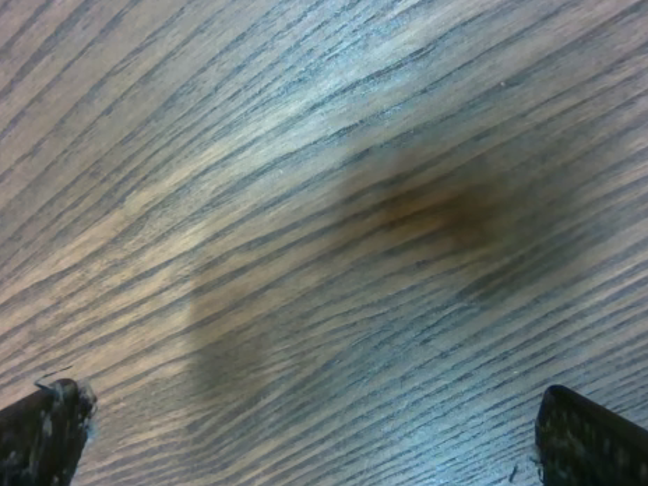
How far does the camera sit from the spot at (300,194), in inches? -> Close to 5.2 in.
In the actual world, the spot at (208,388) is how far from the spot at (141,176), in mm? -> They're about 73 mm apart.
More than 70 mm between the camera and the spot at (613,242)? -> Yes
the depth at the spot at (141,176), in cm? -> Close to 14.0 cm.
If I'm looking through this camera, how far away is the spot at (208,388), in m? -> Approximately 0.151 m.
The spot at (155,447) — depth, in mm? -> I'd say 160 mm.
